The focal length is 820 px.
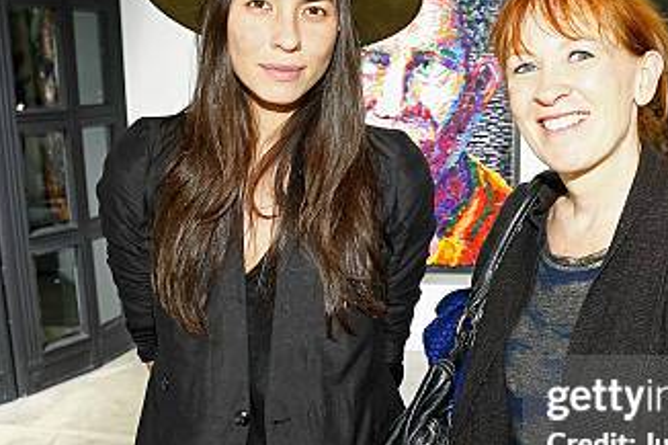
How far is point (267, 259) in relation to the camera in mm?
1293

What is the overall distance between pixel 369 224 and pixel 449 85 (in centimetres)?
228

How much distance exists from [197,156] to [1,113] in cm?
297

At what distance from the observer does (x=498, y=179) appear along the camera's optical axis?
3.59m

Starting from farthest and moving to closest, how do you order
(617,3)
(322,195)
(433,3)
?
(433,3) > (322,195) > (617,3)

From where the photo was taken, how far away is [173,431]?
130cm

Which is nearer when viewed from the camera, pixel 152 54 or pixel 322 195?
pixel 322 195

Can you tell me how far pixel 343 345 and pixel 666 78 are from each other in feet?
2.02

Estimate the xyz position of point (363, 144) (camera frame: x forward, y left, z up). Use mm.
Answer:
(1357, -50, 126)

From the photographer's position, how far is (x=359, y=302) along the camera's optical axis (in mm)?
1290

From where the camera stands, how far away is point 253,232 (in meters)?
1.33

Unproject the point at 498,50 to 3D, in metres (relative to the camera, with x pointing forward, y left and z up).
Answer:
(1.14, -0.23, 0.24)

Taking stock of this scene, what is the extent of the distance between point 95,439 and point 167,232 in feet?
8.52

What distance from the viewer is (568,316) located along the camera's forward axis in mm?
1091

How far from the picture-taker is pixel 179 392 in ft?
4.23

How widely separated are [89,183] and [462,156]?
2057 mm

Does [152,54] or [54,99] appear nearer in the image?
[152,54]

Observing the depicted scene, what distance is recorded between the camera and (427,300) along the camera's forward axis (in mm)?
3686

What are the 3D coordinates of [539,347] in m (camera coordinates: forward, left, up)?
(1.11, -0.28, -0.17)

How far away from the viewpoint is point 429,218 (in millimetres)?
1440

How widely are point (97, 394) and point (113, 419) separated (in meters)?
0.36

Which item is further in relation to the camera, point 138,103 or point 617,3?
point 138,103

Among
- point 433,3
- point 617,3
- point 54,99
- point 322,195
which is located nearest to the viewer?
point 617,3
